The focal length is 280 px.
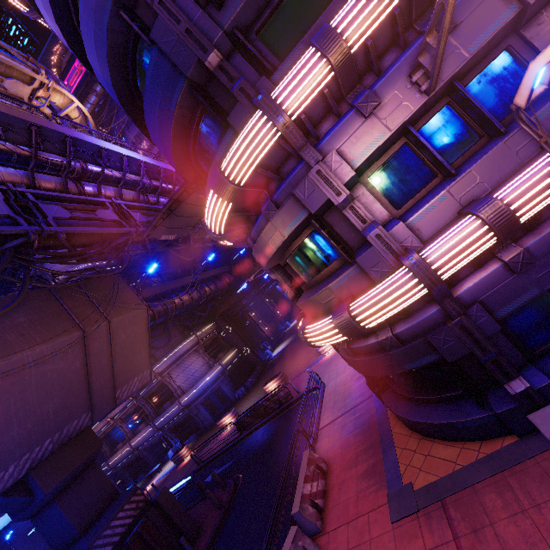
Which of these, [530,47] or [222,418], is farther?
[222,418]

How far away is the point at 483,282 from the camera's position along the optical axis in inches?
240

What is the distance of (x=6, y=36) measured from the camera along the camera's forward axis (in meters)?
73.3

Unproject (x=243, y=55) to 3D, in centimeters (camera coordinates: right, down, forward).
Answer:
(-82, -574, 718)

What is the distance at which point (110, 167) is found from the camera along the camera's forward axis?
15320mm

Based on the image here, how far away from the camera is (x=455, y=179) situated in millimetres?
5969

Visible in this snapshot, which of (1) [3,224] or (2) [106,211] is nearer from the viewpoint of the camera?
(1) [3,224]

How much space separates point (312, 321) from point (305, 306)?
53cm

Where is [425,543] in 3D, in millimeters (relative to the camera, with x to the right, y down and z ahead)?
(3228, 5749, 5887)

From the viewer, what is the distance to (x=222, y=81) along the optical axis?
22.2ft

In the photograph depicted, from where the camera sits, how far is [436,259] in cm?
553

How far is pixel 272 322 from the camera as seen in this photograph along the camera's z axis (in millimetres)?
51156

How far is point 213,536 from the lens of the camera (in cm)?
1225

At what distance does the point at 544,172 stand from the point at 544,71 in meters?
1.73

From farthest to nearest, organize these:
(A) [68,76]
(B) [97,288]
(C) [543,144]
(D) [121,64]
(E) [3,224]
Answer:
(A) [68,76]
(B) [97,288]
(E) [3,224]
(D) [121,64]
(C) [543,144]

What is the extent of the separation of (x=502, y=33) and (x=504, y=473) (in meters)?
9.13

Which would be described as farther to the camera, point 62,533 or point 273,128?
point 62,533

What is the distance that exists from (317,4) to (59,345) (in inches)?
592

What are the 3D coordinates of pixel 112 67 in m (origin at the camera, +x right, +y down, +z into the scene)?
(-5.05, -6.44, 8.53)

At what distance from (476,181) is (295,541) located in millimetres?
10050

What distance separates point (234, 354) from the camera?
3588 cm

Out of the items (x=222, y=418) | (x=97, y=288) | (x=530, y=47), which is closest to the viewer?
(x=530, y=47)

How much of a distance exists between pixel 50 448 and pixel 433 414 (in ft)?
49.3
